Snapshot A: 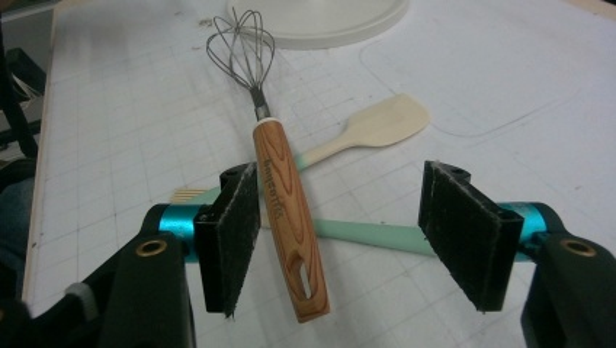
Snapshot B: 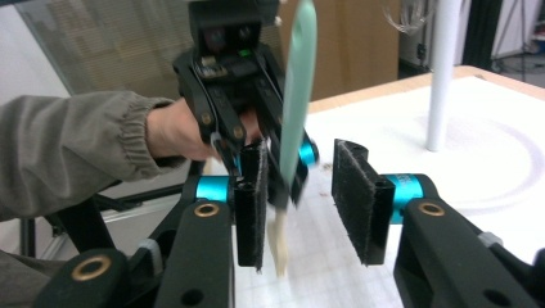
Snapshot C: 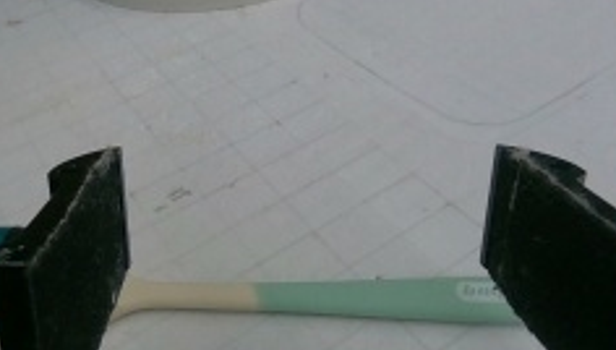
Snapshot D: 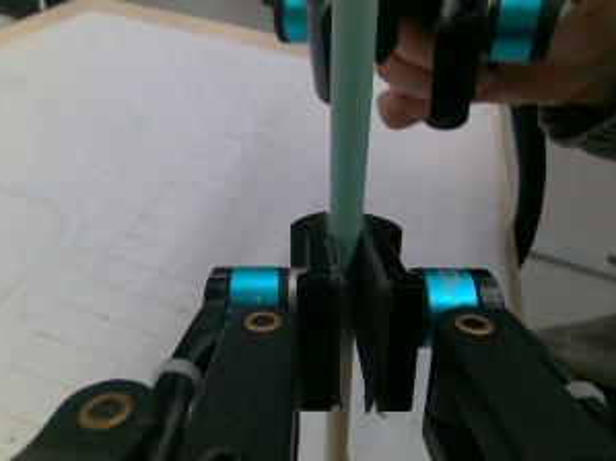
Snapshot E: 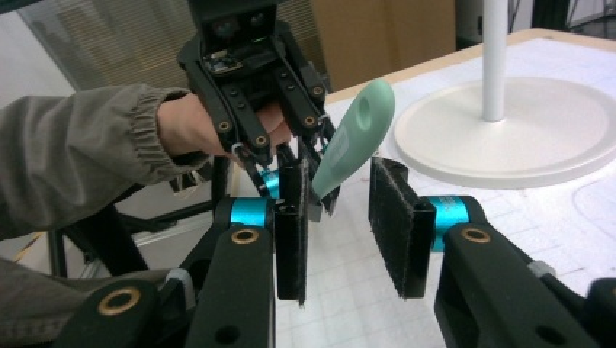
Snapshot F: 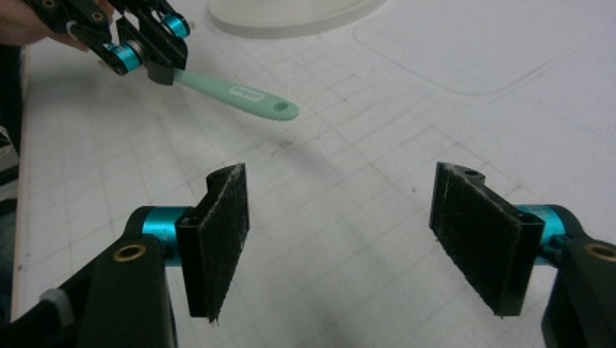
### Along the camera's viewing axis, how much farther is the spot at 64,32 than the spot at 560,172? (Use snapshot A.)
Approximately 19.0 centimeters.

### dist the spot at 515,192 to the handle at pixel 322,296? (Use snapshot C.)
Approximately 9.6 centimeters.

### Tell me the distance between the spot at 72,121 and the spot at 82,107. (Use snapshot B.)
Approximately 1.9 centimeters.

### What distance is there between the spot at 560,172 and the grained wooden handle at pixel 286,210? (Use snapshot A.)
Approximately 17.2 centimeters.

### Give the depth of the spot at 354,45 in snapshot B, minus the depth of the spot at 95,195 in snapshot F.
163.2 centimeters.

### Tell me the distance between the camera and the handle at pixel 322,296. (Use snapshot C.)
Approximately 18.1 centimeters.

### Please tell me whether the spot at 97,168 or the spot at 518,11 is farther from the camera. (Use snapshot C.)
The spot at 518,11.

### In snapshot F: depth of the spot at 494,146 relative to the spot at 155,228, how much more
Approximately 10.0 centimeters.

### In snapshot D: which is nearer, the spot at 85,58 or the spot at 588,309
The spot at 85,58.

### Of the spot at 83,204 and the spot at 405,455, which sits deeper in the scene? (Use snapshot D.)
The spot at 83,204.

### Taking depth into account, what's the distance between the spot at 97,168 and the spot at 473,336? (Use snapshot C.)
Approximately 13.0 centimeters.

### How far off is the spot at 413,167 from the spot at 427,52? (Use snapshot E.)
Approximately 180.6 centimeters.

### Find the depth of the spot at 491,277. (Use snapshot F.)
Approximately 7.4 centimeters.

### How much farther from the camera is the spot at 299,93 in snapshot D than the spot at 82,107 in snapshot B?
13.7 centimeters.

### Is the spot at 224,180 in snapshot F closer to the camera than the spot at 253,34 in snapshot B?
Yes.

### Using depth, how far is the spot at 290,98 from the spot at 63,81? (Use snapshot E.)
Approximately 283.0 centimeters.

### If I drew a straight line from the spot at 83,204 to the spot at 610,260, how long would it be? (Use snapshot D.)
Approximately 147.4 centimeters.

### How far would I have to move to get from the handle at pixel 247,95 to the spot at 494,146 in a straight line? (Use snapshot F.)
Approximately 13.7 centimeters.

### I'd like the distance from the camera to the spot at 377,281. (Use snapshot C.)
Approximately 18.8 centimeters.

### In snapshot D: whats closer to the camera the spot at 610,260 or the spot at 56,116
The spot at 56,116.

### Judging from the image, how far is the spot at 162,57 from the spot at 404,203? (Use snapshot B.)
Approximately 248.1 centimeters.

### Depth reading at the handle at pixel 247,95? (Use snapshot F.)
Approximately 15.9 centimeters.

